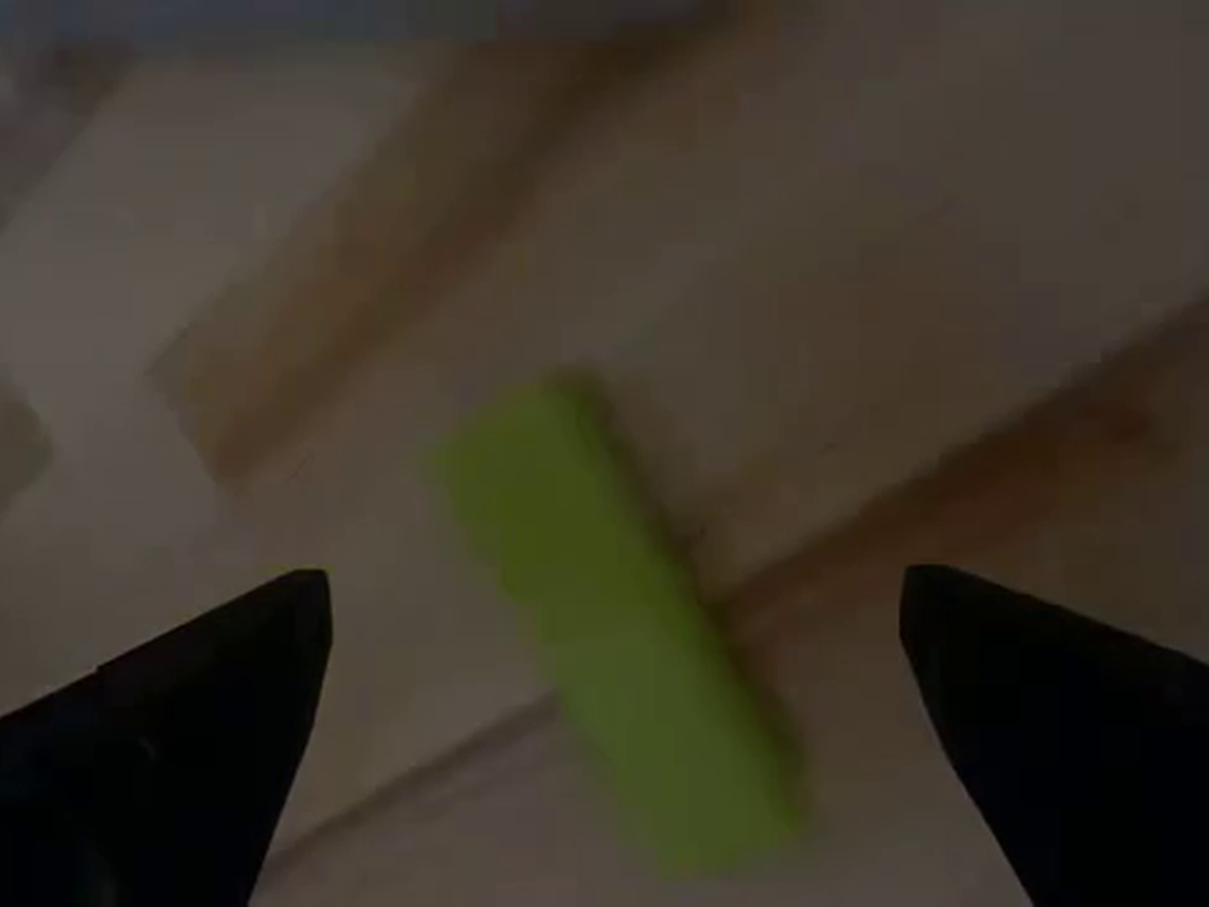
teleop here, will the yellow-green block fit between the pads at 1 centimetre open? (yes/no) no
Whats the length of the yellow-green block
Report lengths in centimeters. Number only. 8.0
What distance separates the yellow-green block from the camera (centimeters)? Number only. 12.8
